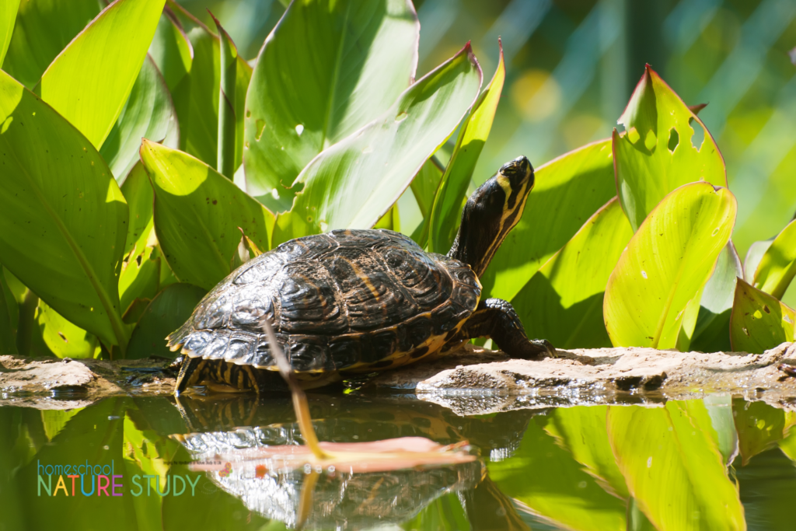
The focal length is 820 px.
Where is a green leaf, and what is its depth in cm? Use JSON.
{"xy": [463, 163], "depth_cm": 58.7}
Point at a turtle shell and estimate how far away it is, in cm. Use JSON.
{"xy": [335, 304], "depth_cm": 49.4}
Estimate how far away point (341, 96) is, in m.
0.64
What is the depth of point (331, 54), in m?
0.64
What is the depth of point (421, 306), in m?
0.51
